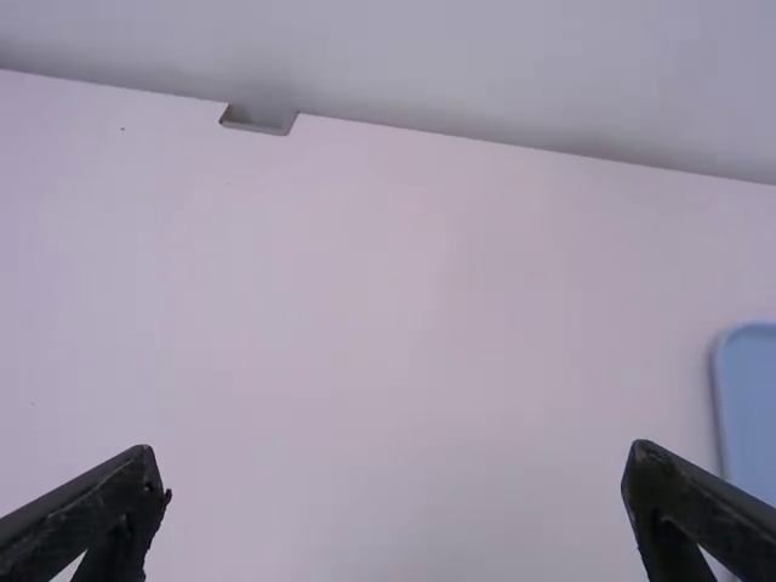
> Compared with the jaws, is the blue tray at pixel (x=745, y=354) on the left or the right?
Right, that's it.
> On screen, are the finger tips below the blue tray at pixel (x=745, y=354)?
Yes.
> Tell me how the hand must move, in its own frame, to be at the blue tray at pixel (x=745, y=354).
The gripper should go 21.9 centimeters to the right, 8.7 centimeters down and 17.8 centimeters forward.
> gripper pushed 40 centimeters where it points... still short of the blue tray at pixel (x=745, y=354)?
No.
